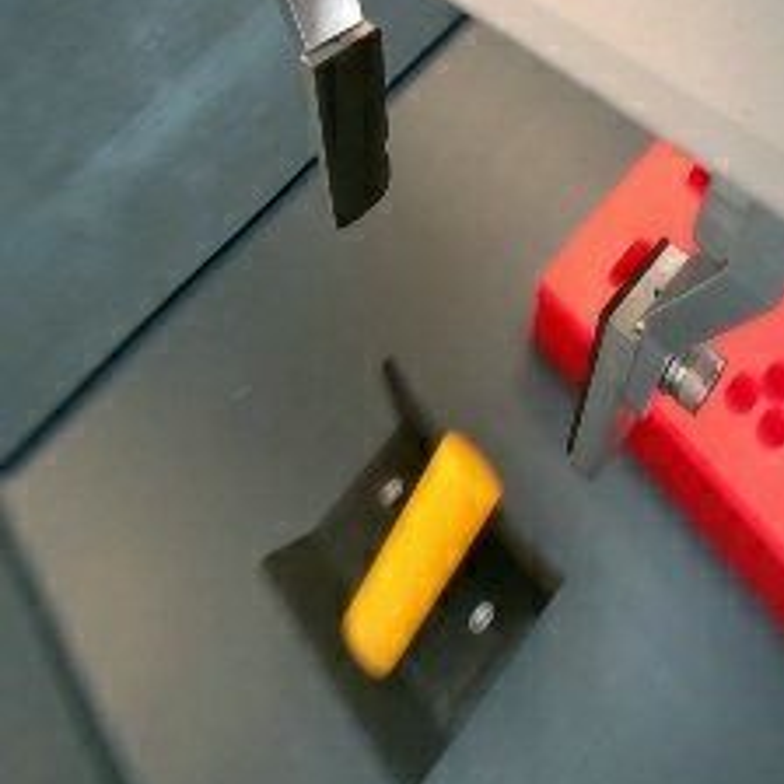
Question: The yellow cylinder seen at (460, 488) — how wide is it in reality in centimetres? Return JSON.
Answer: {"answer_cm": 3.5}

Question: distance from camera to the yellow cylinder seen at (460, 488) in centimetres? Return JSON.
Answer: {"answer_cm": 25.3}

